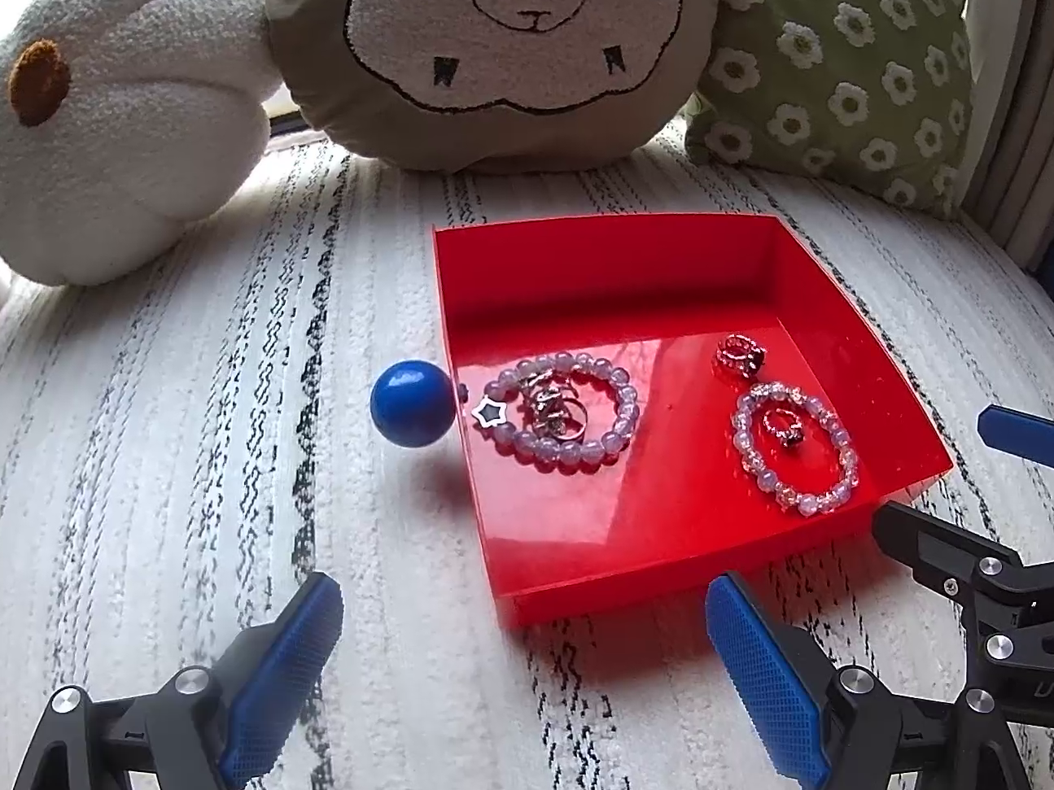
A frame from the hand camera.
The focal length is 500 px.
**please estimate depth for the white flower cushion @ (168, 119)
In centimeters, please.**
22.8

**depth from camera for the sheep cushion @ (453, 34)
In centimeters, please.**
24.5

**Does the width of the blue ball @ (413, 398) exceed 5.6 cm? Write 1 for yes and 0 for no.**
0

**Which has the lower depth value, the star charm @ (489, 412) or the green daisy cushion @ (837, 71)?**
star charm

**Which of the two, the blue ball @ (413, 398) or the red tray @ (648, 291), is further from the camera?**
red tray

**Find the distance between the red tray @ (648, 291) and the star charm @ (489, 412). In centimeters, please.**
12.3

